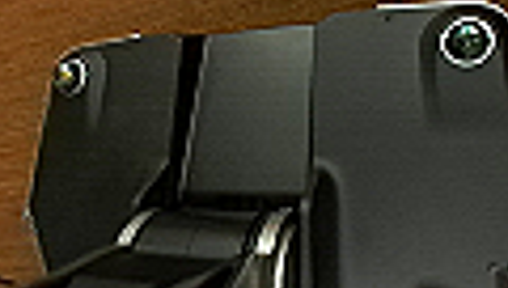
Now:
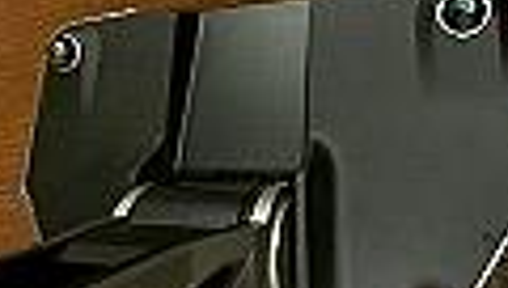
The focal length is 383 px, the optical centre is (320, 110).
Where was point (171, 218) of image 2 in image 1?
[177, 249]
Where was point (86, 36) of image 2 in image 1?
[91, 60]
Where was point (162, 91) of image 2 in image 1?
[167, 116]
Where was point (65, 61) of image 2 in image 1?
[70, 84]
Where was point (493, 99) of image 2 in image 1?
[496, 128]
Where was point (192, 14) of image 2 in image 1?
[196, 40]
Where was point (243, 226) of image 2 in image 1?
[247, 257]
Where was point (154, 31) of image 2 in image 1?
[159, 57]
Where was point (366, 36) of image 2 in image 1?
[370, 63]
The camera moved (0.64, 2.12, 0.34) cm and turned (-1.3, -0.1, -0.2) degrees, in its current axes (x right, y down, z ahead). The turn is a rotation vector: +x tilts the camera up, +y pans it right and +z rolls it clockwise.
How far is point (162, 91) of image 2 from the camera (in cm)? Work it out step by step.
In image 1: (167, 116)
Lens distortion: small
Without the rotation = (167, 116) rotated by (1.3, 0.1, 0.2) degrees = (168, 107)
Disparity in y = 107 - 91 = 16 px
Pixels from centre = 107 - 110 = -3 px
Depth = (focal length × move down - pixels from centre × move ahead) / disparity = (383 × 2.12 - (-3) × 0.34) / 16 = (811.96 - (-1.02)) / 16 = 812.98 / 16 = 50.8 cm
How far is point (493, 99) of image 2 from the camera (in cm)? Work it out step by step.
In image 1: (496, 128)
Lens distortion: small
Without the rotation = (496, 128) rotated by (1.3, 0.1, 0.2) degrees = (497, 120)
Disparity in y = 120 - 99 = 21 px
Pixels from centre = 120 - 110 = 10 px
Depth = (focal length × move down - pixels from centre × move ahead) / disparity = (383 × 2.12 - 10 × 0.34) / 21 = (811.96 - 3.4) / 21 = 808.56 / 21 = 38.5 cm
